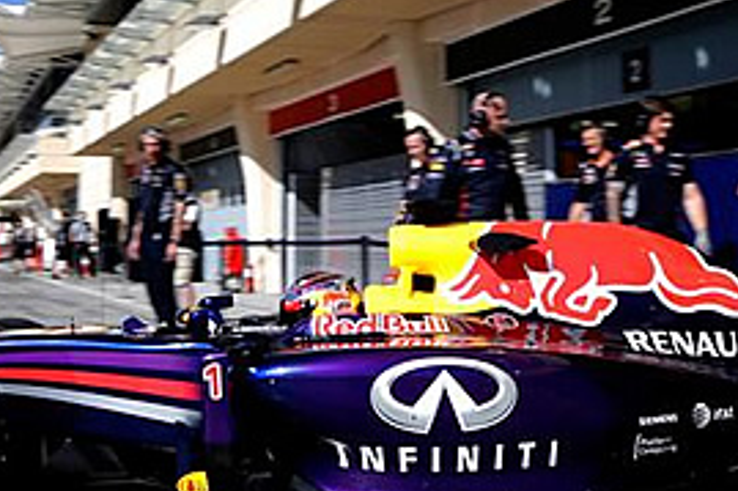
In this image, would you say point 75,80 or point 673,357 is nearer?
point 673,357

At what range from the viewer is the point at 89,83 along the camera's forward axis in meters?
34.4

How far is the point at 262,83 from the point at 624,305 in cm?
1869

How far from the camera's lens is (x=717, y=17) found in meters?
10.4

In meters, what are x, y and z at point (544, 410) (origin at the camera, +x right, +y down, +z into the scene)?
(0.53, 0.50, 3.50)

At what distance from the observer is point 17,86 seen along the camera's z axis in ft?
227

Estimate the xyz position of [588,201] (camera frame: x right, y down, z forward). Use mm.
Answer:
(1515, -311, 7825)

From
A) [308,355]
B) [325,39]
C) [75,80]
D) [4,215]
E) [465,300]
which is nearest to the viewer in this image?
[308,355]

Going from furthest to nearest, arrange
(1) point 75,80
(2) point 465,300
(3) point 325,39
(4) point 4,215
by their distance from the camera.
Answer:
(4) point 4,215, (1) point 75,80, (3) point 325,39, (2) point 465,300

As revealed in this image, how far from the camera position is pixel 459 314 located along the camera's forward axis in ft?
14.1

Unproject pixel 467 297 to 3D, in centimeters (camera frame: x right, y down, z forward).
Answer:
(37, 19, 433)

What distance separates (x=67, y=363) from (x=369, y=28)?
13119 millimetres

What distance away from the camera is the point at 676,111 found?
11.3 meters

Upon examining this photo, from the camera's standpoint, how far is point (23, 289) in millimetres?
22273

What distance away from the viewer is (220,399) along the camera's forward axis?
3.46 m

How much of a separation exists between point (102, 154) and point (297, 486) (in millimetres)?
37018

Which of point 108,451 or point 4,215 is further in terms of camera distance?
point 4,215

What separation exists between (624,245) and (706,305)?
0.37m

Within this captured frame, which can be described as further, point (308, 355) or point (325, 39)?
point (325, 39)

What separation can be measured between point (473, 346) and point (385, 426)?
395mm

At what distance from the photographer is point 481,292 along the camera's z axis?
4301 millimetres

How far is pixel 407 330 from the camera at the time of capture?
4.03 meters

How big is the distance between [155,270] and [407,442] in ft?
16.0
